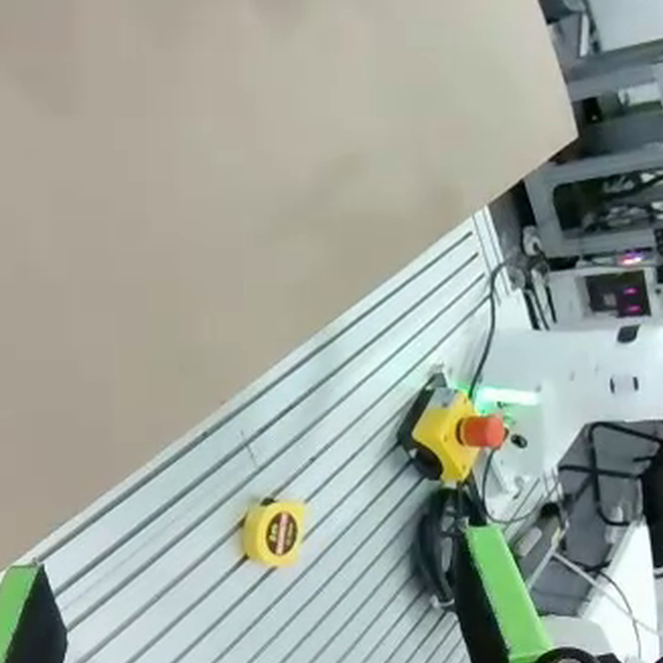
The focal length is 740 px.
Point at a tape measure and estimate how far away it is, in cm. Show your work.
Position in the image: (276, 522)
Edge pixels: (271, 566), (276, 501)
Apparent size = sqrt((276 - 271)**2 + (566 - 501)**2) = 65 px
Real size ~ 5.9 cm
Distance = focal length * real size / apparent size = 740 * 5.9 / 65 = 67.2 cm
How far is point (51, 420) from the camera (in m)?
0.376
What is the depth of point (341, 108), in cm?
54.6
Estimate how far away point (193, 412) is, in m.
0.442
